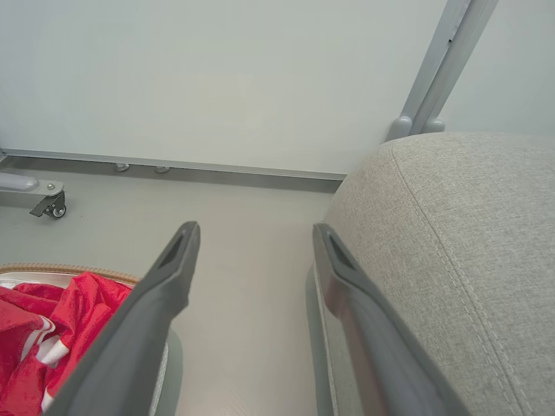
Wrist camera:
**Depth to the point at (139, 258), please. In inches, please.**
Around 22.2 inches

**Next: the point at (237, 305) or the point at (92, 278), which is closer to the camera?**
The point at (92, 278)

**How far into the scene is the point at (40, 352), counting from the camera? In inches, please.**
Around 11.2 inches

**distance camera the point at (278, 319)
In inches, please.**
Around 20.2 inches

